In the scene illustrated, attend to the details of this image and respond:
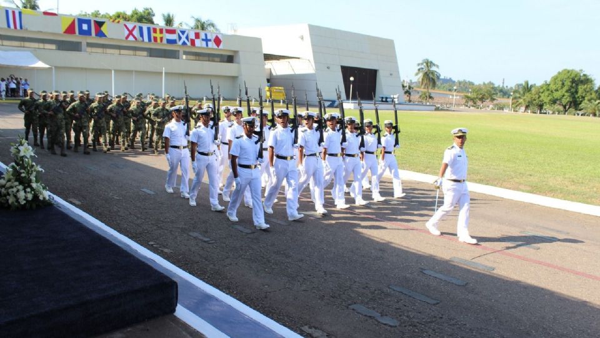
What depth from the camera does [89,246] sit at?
16.7 feet

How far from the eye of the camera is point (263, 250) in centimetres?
709

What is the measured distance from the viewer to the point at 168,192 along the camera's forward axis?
1059cm

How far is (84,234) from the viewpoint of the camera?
545 cm

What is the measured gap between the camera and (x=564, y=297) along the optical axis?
19.6ft

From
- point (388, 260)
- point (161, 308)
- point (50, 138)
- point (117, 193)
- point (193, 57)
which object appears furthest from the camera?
point (193, 57)

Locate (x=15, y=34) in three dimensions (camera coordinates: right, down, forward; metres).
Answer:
(-21.66, -10.27, 36.38)

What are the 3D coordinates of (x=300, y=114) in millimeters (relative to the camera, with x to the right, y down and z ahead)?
(8, -1303, 11492)

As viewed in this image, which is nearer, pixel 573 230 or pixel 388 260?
pixel 388 260

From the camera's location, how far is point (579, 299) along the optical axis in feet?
19.5

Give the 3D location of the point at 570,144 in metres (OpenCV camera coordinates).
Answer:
(15.94, -1.42, 28.12)

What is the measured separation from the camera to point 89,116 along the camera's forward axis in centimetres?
1540

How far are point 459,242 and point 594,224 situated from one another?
4059 millimetres

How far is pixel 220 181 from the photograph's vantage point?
12.0m

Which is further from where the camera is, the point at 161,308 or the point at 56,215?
the point at 56,215

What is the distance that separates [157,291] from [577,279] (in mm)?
5695

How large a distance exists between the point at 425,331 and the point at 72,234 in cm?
401

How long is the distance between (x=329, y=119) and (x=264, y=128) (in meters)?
2.01

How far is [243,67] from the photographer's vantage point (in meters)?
50.0

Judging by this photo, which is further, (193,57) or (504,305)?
(193,57)

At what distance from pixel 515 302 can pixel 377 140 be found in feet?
20.6

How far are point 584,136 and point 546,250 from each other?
3292cm

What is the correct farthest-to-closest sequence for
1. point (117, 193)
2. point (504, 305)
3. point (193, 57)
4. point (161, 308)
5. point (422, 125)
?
point (193, 57) → point (422, 125) → point (117, 193) → point (504, 305) → point (161, 308)
